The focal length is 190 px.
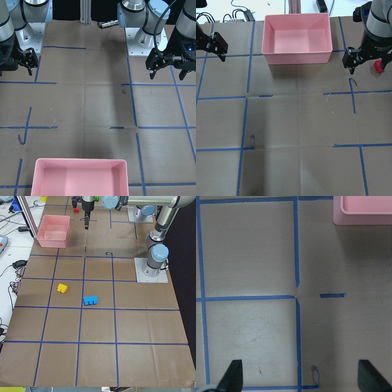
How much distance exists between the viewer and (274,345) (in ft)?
1.596

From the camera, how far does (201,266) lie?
467mm

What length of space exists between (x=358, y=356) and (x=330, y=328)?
10.5 cm

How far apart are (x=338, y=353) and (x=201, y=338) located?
355 mm

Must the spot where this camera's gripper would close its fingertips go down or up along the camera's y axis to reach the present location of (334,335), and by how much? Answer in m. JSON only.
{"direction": "down", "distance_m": 0.049}

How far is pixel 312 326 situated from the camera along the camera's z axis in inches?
19.15

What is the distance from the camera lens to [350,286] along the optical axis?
1.582ft

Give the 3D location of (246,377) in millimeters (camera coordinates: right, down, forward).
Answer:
(-125, 220, 490)

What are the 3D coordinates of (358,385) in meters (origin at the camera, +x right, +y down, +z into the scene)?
(0.050, 0.070, 0.146)

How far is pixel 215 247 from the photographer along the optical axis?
1.526ft

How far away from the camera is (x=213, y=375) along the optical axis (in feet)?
1.596

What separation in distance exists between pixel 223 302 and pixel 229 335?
0.089 metres

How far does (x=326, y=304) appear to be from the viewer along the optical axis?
1.586 ft

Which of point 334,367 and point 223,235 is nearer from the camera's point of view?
point 223,235

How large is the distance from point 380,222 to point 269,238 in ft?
0.865

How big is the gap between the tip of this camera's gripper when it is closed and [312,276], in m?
0.335

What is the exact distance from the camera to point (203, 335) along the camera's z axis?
47.9cm

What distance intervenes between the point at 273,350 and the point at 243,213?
351 millimetres

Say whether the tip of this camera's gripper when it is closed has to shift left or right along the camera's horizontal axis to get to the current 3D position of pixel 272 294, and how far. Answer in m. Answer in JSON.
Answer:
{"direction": "left", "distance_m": 0.060}

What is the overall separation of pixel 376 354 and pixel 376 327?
71 millimetres

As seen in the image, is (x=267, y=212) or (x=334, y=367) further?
(x=334, y=367)

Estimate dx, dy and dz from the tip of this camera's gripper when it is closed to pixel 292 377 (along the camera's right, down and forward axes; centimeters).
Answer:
(-1.0, 16.0, 33.3)

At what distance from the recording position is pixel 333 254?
0.475m

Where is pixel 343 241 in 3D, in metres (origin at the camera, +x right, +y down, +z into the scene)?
(0.122, -0.130, 0.474)
